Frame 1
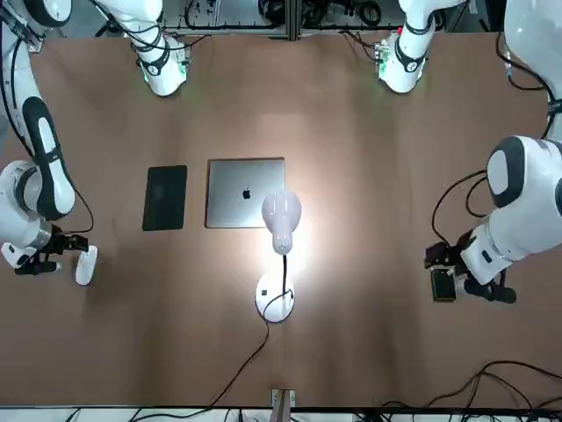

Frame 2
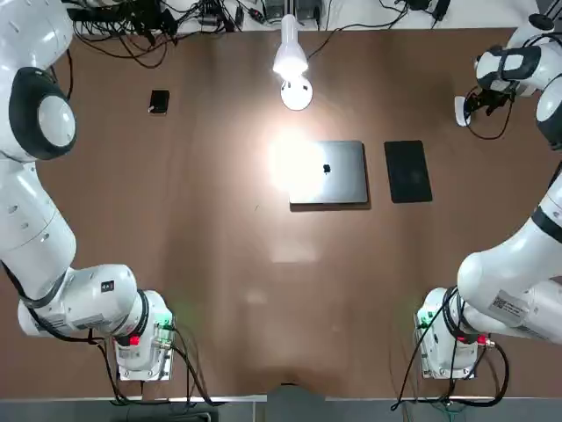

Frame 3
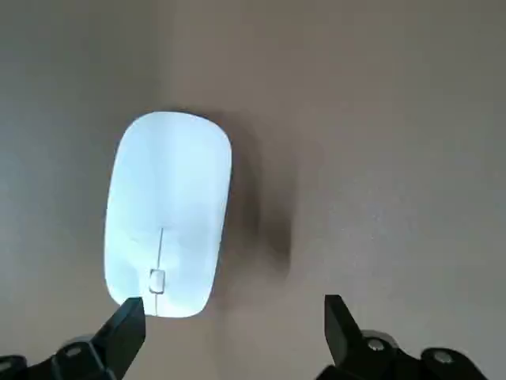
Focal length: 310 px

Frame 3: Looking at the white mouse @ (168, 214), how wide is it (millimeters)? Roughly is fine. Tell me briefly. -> 58 mm wide.
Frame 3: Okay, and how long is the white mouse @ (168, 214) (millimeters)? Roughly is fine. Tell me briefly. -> About 105 mm.
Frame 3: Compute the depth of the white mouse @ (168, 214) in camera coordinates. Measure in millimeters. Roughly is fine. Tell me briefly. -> Looks like 151 mm.
